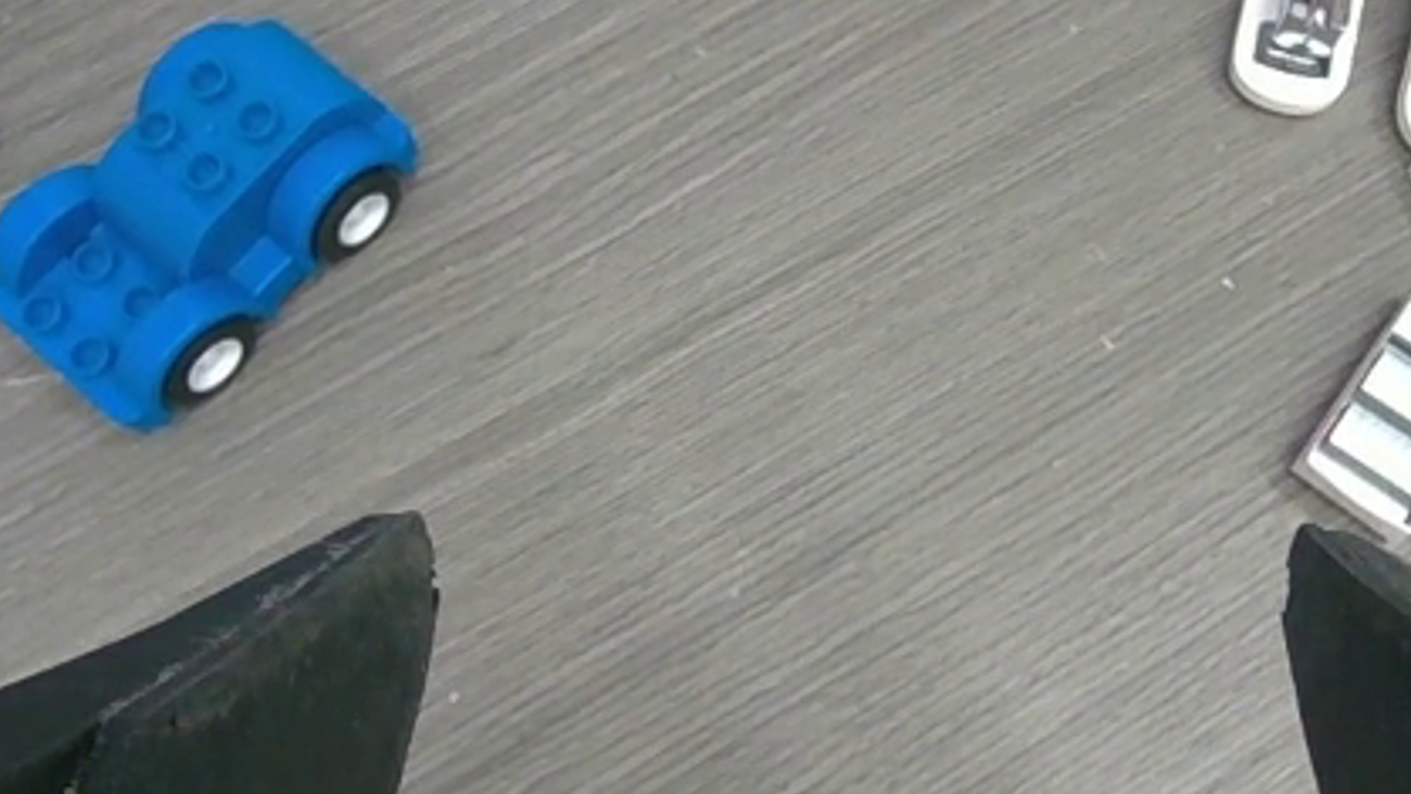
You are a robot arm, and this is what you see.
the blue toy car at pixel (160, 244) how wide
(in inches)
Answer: 2.0in
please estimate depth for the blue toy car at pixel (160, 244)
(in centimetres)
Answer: 32.3cm
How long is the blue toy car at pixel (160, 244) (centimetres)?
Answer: 9.3cm
